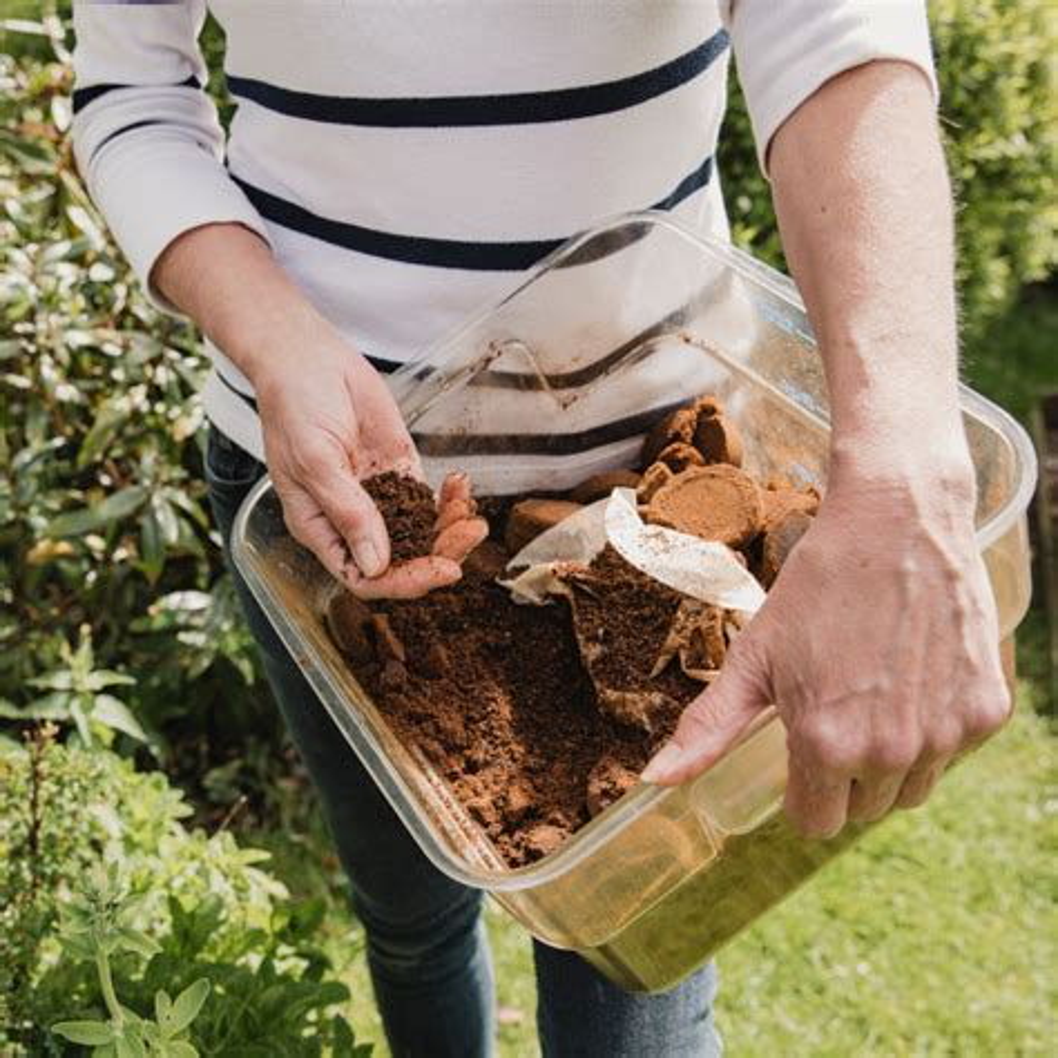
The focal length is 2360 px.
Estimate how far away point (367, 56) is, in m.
1.13
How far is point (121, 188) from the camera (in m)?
1.22
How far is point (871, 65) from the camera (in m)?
1.00
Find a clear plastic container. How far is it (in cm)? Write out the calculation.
Pixel: (556, 402)
Edges: (590, 958), (657, 215)
Span in pixels = sqrt((657 - 590)^2 + (958 - 215)^2) = 746 px
Physical span ≈ 37.0 cm
Distance from the camera = focal length * physical span / span in pixels = 2360 * 37.0 / 746 = 117.1 cm
